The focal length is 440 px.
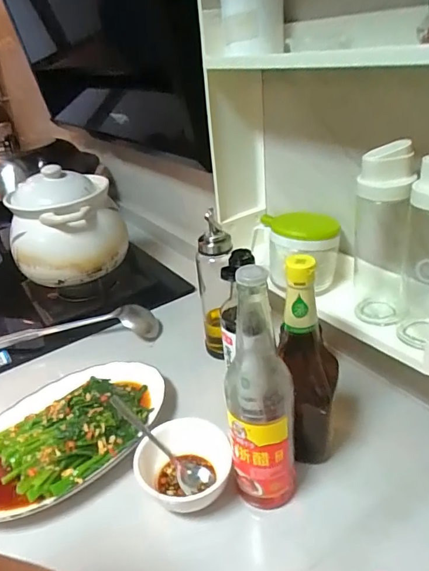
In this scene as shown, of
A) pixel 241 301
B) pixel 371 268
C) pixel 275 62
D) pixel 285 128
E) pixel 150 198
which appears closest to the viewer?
pixel 241 301

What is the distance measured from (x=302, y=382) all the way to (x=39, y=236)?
56.4 cm

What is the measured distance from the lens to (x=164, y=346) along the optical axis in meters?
0.84

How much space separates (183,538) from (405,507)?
0.24 m

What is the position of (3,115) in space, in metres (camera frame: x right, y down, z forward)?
(-1.116, -0.898, 2.259)

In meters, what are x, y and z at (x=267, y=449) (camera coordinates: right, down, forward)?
(0.053, 0.166, 0.444)

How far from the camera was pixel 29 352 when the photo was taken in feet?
2.62

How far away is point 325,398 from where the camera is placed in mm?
492

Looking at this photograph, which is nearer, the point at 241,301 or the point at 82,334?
the point at 241,301

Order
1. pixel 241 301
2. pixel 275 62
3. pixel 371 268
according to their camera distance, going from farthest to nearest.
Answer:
1. pixel 371 268
2. pixel 275 62
3. pixel 241 301

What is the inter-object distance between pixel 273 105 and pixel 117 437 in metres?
0.54

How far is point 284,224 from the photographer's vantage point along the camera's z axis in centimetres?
60.4

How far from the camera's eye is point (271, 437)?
437mm

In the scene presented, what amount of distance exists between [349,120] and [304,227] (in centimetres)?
18.9

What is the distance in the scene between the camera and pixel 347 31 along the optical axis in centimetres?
48.0

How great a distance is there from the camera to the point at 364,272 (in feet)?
1.99

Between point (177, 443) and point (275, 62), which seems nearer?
point (275, 62)

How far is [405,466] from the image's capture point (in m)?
0.52

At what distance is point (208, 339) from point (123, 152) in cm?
60.6

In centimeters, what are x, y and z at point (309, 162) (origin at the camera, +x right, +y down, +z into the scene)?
(13.8, -17.9, 64.1)

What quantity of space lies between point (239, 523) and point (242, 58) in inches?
21.30

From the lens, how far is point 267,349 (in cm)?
44.5

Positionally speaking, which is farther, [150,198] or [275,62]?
[150,198]
